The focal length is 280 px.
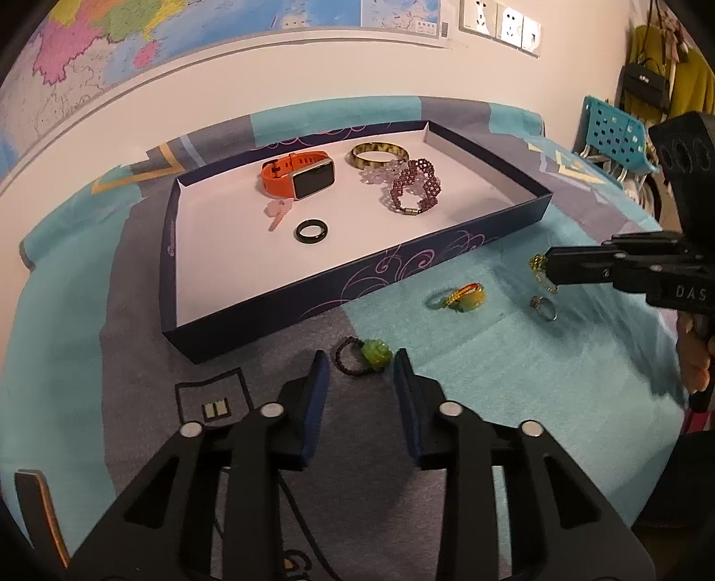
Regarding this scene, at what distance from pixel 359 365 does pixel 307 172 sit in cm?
15.3

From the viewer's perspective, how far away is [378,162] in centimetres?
23.9

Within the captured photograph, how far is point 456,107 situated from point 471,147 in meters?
0.199

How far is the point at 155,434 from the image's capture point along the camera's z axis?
3.76 inches

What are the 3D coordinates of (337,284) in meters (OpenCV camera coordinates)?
(-0.011, -0.002, 0.134)

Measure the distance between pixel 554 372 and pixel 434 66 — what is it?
0.449 m

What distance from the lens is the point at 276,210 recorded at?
198 millimetres

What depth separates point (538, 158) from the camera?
1.046 feet

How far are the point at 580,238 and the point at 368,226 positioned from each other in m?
0.208

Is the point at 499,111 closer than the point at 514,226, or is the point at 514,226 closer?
the point at 514,226

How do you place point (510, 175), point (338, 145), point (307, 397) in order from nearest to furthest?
point (307, 397)
point (510, 175)
point (338, 145)

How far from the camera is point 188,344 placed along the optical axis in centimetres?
11.1

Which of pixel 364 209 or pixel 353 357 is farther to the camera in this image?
pixel 364 209

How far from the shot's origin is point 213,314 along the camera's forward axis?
10.8cm

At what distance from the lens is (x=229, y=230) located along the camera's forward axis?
0.189 metres

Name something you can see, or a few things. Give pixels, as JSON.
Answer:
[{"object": "green bead ring", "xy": [370, 354]}]

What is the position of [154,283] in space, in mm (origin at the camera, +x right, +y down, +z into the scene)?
(-147, -4, 157)

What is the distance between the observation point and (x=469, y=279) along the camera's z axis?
0.541ft
